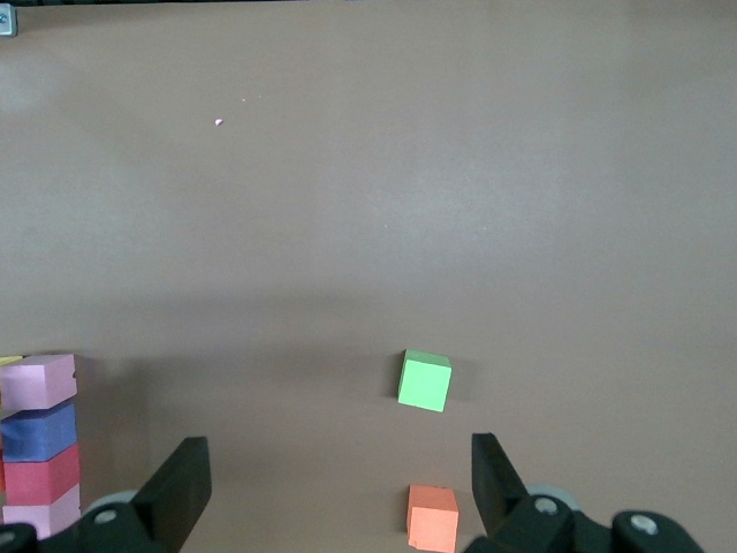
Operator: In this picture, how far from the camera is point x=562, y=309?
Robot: about 62.3 cm
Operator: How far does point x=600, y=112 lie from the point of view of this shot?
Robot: about 59.9 cm
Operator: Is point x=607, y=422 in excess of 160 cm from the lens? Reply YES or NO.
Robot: NO
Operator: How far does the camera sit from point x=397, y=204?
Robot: about 61.5 cm
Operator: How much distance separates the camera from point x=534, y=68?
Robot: about 59.6 cm
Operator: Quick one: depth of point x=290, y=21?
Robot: about 59.8 cm
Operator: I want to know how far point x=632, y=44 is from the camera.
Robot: about 59.1 cm
